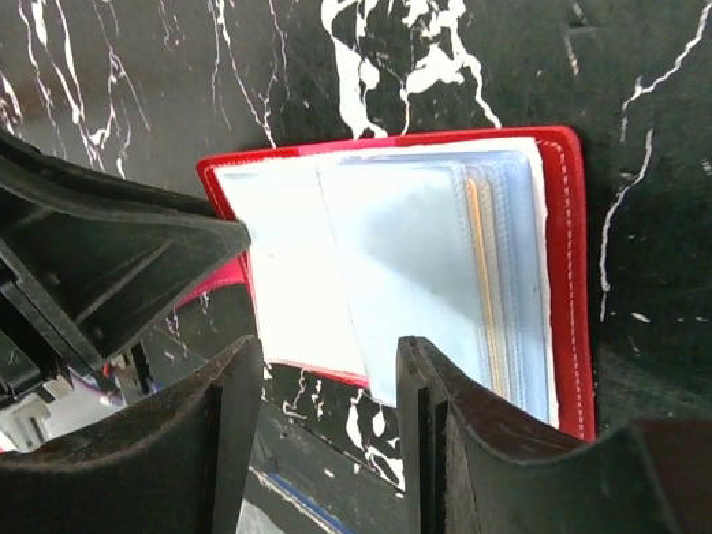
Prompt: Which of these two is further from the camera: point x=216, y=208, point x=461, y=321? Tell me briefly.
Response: Point x=216, y=208.

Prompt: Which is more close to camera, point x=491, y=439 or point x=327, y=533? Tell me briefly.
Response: Should be point x=491, y=439.

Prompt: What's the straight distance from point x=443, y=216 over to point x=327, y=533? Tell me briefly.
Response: They're about 24.6 centimeters apart.

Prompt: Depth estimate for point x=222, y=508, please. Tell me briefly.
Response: Point x=222, y=508 sits about 10.3 centimeters away.

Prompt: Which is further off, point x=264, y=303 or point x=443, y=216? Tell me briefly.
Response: point x=264, y=303

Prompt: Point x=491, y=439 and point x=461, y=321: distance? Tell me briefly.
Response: roughly 9.4 centimeters

